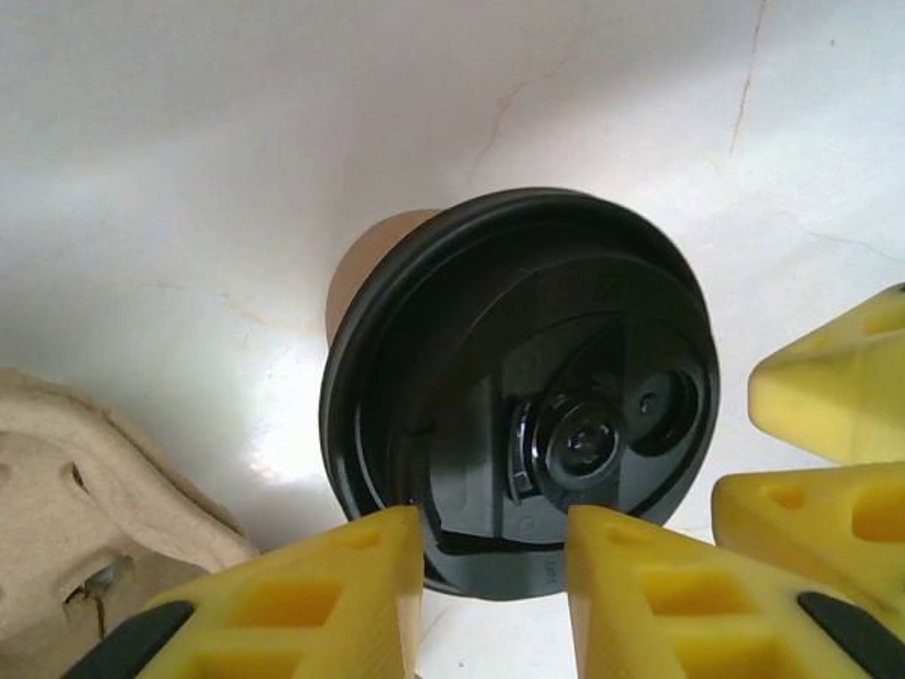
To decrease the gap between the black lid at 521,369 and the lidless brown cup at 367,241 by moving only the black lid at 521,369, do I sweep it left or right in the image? left
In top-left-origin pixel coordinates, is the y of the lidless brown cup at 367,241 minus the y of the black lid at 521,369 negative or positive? negative
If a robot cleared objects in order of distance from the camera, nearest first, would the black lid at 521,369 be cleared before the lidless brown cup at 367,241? yes
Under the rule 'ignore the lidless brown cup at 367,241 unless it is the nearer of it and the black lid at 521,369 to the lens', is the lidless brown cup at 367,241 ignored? yes
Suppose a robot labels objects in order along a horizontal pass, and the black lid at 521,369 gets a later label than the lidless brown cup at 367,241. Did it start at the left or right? left
